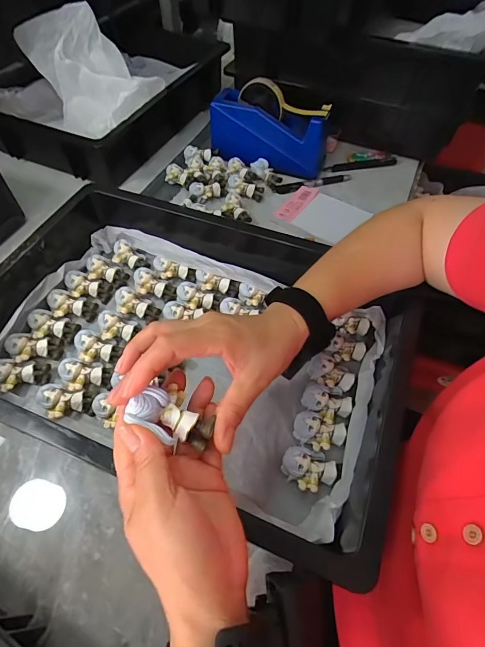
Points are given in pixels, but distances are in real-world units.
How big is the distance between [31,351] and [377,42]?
57.2 centimetres

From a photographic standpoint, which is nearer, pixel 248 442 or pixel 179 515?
pixel 179 515

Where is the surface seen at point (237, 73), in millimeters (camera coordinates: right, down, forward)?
(-8, -426, 617)

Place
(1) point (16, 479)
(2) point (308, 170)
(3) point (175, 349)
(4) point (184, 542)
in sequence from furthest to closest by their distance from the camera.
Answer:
(2) point (308, 170) > (1) point (16, 479) > (3) point (175, 349) > (4) point (184, 542)

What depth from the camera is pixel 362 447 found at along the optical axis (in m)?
0.35

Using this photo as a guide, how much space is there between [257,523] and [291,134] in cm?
52.8

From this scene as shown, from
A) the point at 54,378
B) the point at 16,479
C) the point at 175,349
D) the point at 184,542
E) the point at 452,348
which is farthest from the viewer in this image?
the point at 452,348

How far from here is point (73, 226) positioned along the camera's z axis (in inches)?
20.71

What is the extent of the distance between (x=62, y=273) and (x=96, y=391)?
0.17 metres

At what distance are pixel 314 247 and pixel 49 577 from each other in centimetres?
41.2

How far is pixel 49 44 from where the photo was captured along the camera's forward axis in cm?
56.4

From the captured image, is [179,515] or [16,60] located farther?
[16,60]

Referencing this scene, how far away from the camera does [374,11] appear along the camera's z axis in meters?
0.51

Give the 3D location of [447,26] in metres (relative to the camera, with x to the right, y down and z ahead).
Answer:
(0.239, -0.346, 0.423)

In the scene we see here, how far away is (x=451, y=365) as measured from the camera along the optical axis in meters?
0.70

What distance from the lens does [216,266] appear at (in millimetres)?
481

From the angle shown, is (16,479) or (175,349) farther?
(16,479)

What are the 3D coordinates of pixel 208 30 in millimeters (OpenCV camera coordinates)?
(-79, -678, 840)

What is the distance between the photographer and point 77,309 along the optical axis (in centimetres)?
46.3

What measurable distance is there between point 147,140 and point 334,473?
592 mm

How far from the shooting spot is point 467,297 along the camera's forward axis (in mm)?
323

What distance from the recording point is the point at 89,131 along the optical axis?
0.59 metres

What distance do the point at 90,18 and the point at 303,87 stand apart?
351mm
